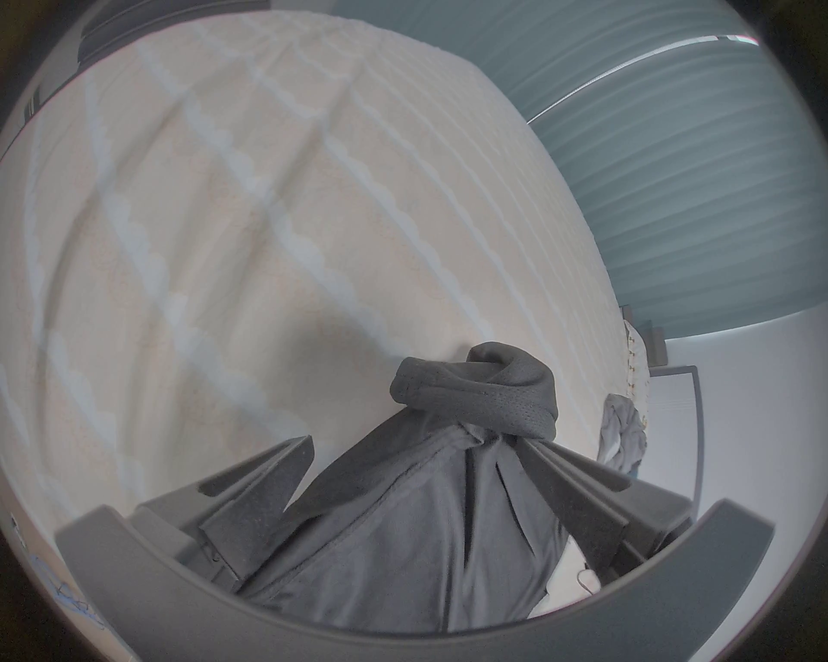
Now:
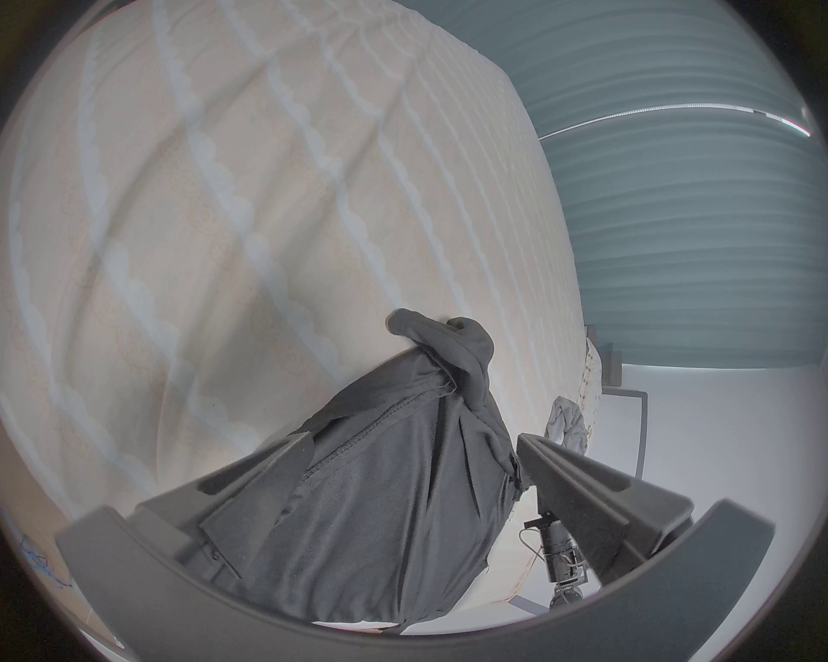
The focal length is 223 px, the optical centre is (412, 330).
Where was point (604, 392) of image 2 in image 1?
[653, 374]
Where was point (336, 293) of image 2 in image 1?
[289, 348]
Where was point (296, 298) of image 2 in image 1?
[235, 366]
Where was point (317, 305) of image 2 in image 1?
[265, 369]
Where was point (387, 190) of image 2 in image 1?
[345, 198]
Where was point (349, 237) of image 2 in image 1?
[298, 268]
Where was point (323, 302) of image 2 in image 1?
[273, 364]
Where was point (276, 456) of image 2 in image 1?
on the gripper
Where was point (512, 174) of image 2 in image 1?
[508, 157]
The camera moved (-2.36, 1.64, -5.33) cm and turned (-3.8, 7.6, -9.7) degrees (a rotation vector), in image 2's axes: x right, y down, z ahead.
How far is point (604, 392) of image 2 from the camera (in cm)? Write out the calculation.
Match in image 1: (653, 374)
Lens distortion: too large to triangulate
Estimated depth: about 126.3 cm
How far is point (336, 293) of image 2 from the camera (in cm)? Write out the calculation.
Match in image 1: (289, 348)
Lens distortion: too large to triangulate
Estimated depth: about 14.9 cm
